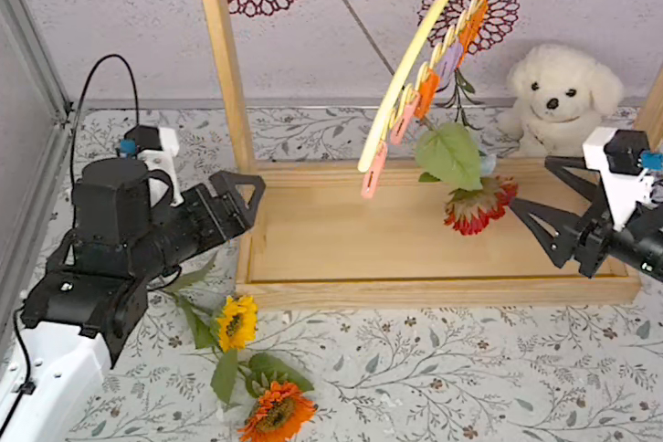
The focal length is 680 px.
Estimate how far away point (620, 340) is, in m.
0.948
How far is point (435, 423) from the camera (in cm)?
87.5
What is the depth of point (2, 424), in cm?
46.5
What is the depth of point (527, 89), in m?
1.036
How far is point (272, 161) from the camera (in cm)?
115.9
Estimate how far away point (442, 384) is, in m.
0.911
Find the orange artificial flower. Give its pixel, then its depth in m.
(282, 409), 0.844 m
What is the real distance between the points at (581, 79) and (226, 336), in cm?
62.4
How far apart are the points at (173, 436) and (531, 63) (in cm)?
72.3
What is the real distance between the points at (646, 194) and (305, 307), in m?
0.518
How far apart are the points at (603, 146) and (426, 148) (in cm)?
26.0
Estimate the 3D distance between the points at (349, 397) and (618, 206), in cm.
46.1
